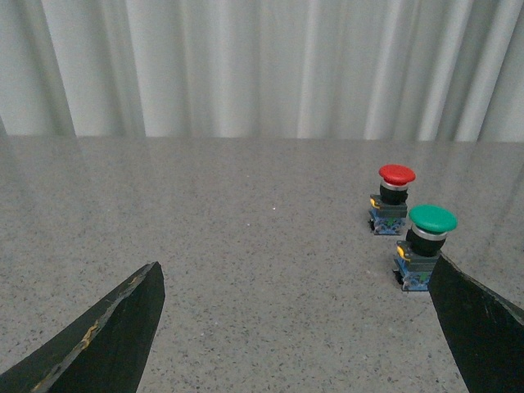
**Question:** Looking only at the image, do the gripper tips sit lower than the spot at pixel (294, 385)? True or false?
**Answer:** False.

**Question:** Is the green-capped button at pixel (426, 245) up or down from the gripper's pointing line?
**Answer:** Down.

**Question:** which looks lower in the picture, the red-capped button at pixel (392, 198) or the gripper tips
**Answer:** The gripper tips.

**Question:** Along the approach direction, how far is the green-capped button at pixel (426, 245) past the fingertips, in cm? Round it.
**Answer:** 14 cm.

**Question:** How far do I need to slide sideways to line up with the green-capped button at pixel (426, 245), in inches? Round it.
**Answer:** Right: 5 in.

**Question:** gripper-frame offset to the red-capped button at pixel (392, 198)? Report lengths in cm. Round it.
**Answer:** Right: 14 cm, down: 11 cm, forward: 24 cm.

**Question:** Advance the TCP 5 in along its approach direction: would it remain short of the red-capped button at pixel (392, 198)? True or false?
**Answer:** True.

